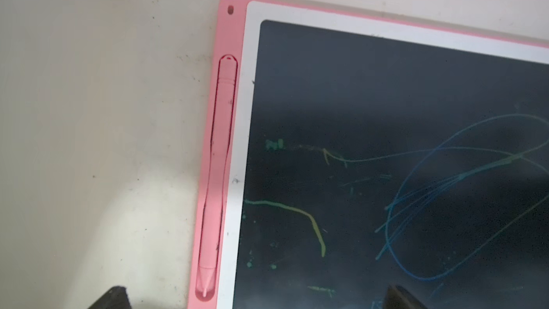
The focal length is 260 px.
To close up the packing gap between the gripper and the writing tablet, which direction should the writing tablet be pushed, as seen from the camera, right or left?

left

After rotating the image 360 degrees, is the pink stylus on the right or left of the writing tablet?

left

